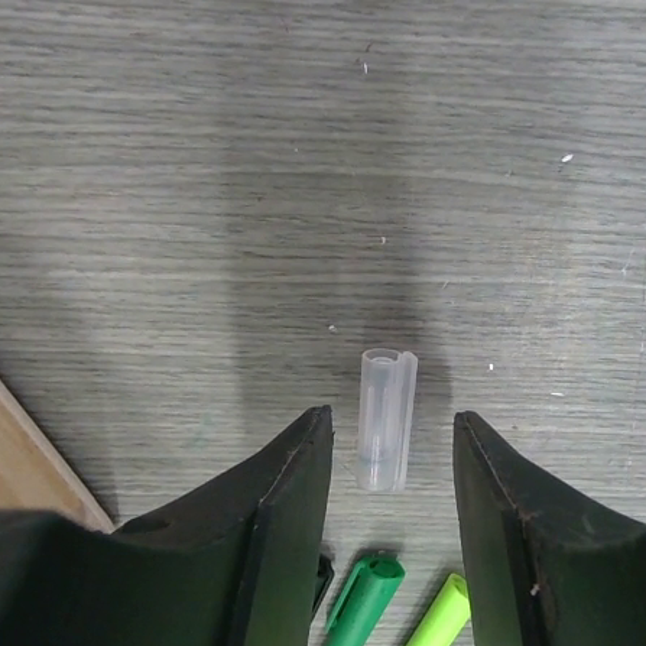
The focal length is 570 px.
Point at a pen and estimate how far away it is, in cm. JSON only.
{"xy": [376, 577], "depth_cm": 17.1}
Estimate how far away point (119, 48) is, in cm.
12.8
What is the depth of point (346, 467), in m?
0.169
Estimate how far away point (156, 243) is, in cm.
14.4
